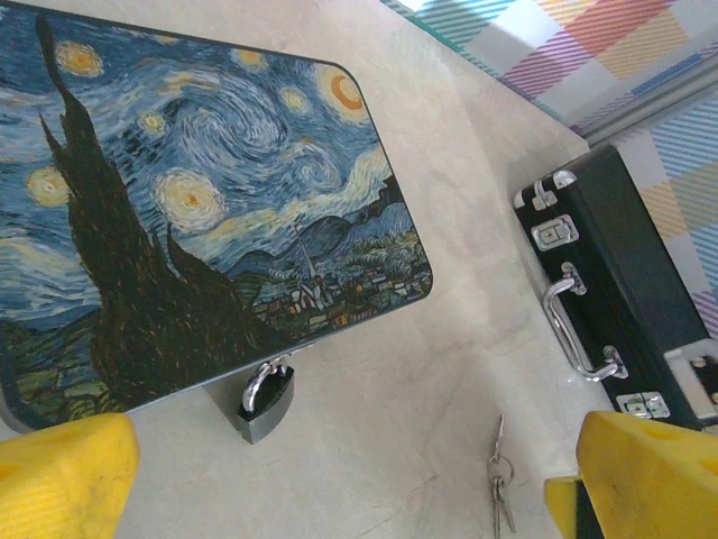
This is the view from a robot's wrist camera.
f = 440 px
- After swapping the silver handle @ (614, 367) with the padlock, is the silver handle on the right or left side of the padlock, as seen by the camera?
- left
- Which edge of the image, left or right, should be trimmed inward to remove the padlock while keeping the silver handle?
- left
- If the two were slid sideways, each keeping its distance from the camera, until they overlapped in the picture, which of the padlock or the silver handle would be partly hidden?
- the silver handle
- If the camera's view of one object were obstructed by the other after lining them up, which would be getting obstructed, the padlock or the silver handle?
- the silver handle
